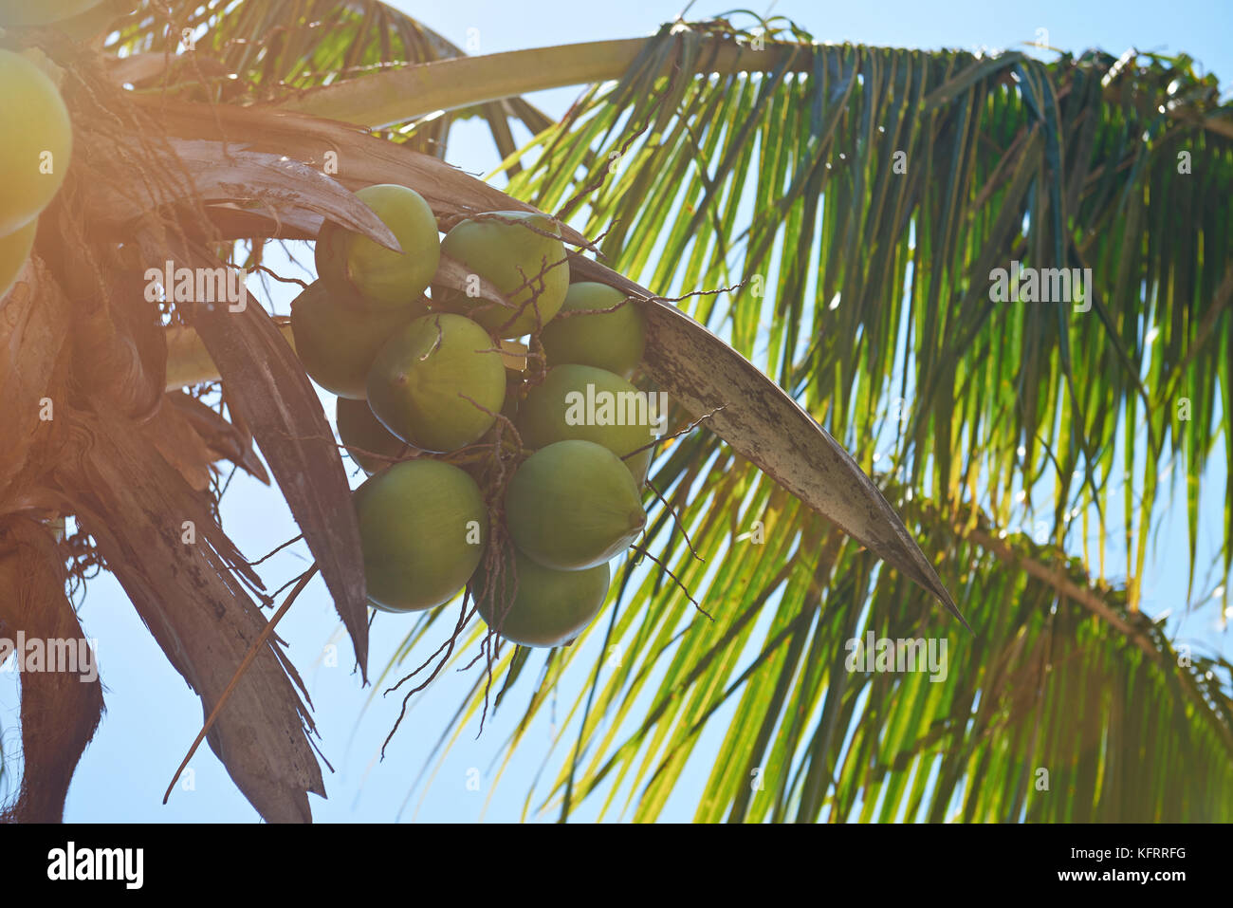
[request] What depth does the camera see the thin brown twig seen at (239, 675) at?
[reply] Around 1904 millimeters.
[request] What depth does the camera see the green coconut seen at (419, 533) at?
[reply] Around 1921 millimeters.
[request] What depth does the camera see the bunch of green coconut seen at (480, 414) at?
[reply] Around 2000 millimeters.
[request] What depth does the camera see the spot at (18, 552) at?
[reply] Around 2122 millimeters.
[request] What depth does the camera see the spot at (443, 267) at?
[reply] Around 2071 millimeters.
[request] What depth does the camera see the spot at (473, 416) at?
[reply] Around 1998 millimeters.
